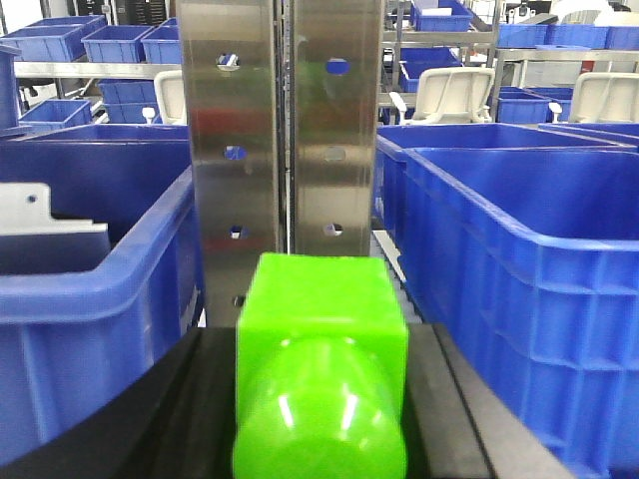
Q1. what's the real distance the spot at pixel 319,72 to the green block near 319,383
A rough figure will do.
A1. 20 cm or so.

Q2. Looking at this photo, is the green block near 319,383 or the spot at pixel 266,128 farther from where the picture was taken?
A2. The spot at pixel 266,128 is more distant.

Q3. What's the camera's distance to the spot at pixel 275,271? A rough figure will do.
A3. I'd estimate 11 cm.

